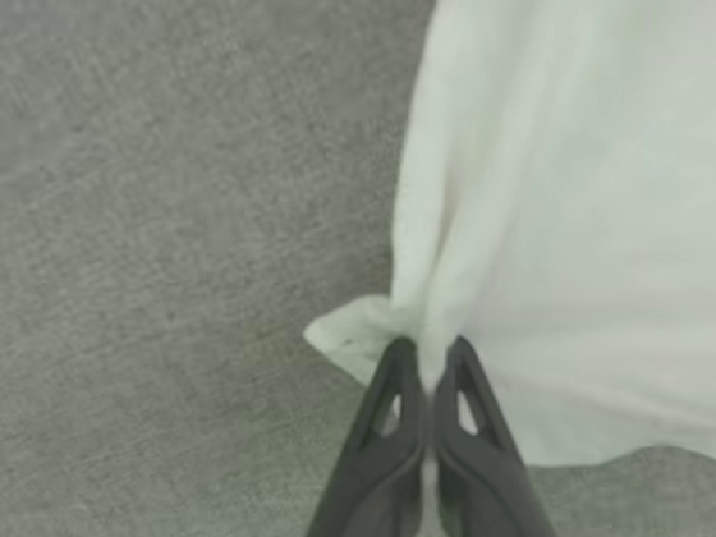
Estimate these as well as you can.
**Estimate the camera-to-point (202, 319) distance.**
4.6 inches

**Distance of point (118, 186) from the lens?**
4.5 inches

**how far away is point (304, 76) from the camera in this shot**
4.1 inches

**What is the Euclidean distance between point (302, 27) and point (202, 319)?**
2.1 inches

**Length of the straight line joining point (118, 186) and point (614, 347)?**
3.6 inches

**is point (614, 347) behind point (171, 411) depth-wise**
no

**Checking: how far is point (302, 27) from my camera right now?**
4.0 inches

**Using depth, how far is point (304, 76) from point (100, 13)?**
1.4 inches

